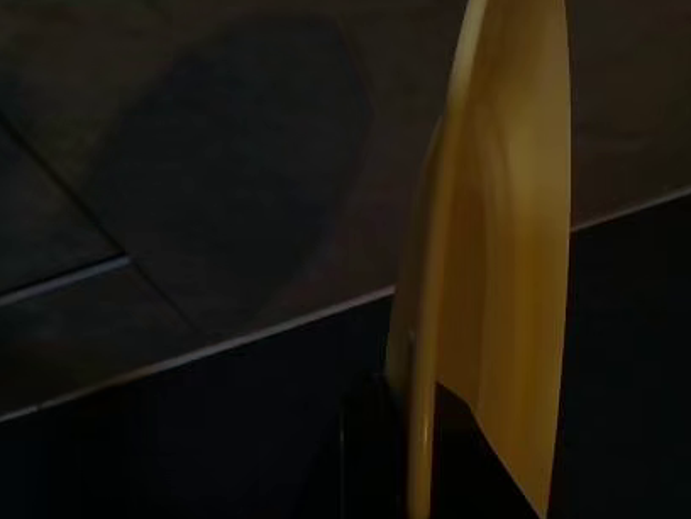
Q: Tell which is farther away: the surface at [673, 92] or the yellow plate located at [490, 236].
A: I think the surface at [673, 92].
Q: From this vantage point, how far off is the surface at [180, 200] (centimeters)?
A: The depth is 39.3 centimeters.
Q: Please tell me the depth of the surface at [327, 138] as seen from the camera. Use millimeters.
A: The depth is 382 millimeters.
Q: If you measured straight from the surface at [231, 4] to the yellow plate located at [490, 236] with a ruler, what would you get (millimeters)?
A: Just about 143 millimeters.
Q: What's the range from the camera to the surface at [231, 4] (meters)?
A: That's 0.268 meters.
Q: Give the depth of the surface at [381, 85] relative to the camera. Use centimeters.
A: Roughly 35.2 centimeters from the viewpoint.
